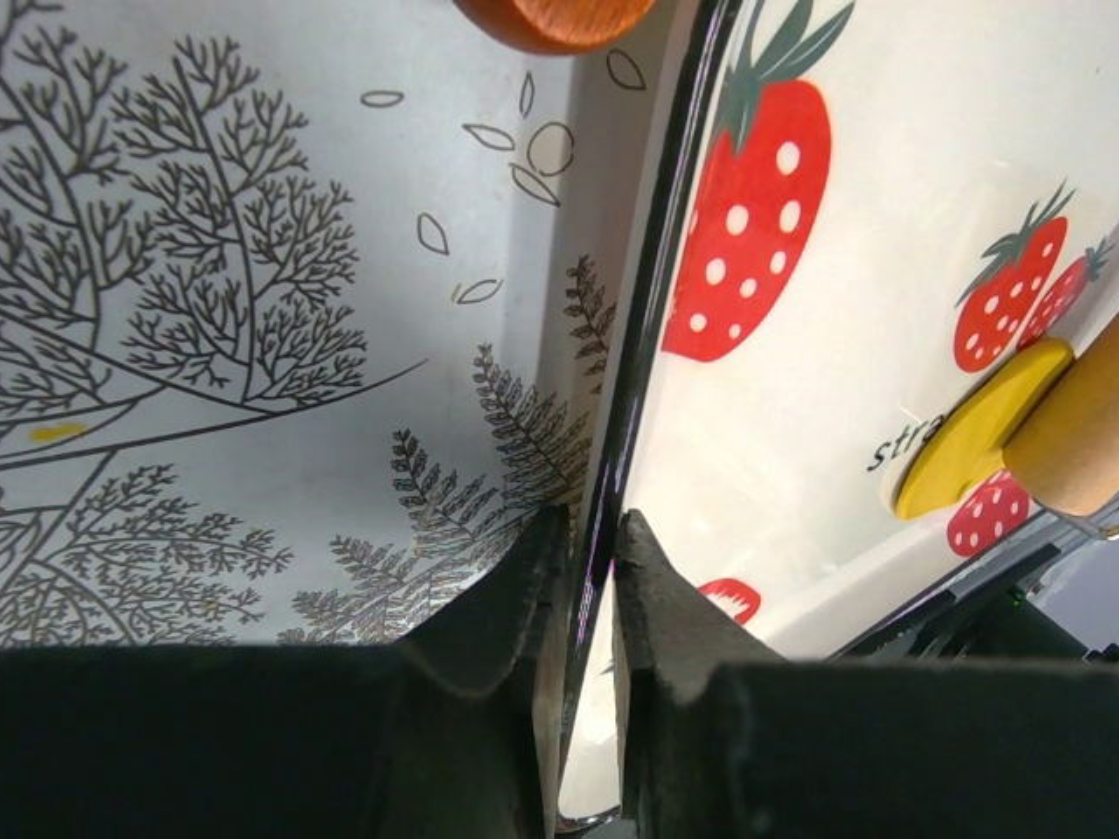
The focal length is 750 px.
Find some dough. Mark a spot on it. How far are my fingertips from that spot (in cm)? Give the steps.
Where the fingertips would meet: pixel (585, 522), depth ≈ 14.9 cm
Dough: pixel (971, 439), depth ≈ 26.3 cm
Ahead = object depth - fingertip depth = 26.3 - 14.9 = 11.4 cm
Right of the fingertips ≈ 13.4 cm
Down from the fingertips ≈ -1.4 cm
Distance = √(ahead² + right² + down²) = √(11.4² + 13.4² + (-1.4)²) = 17.6 cm
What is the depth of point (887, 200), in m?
0.149
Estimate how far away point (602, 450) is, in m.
0.140
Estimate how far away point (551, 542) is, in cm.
12.0
